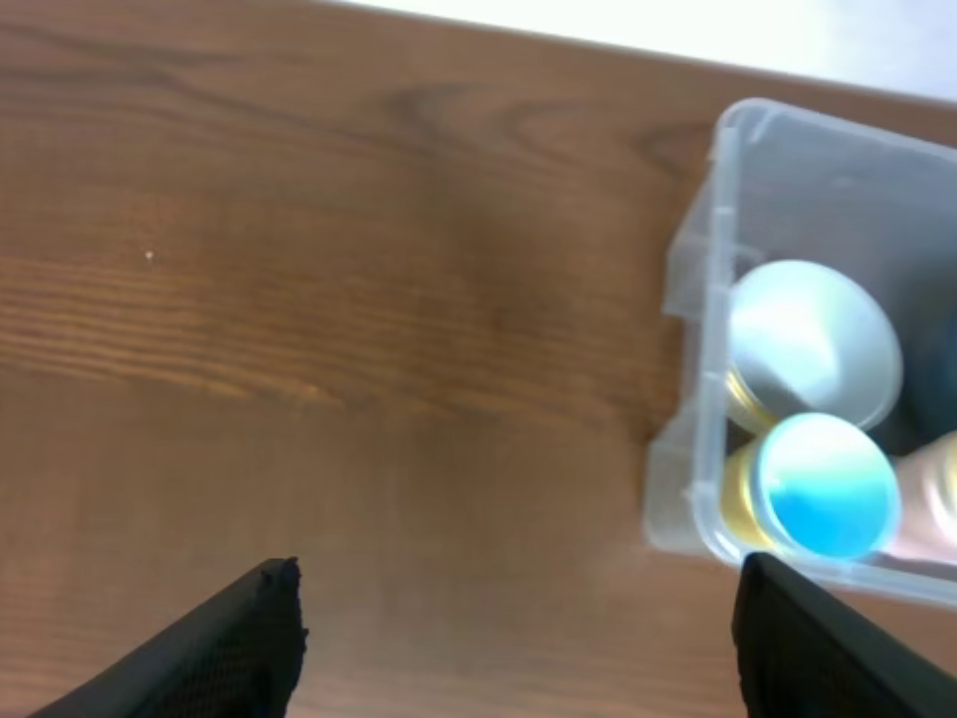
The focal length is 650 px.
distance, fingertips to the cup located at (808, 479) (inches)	12.0
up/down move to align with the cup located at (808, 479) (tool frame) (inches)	down: 5.5
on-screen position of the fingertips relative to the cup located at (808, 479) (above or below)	below
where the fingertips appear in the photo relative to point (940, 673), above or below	above
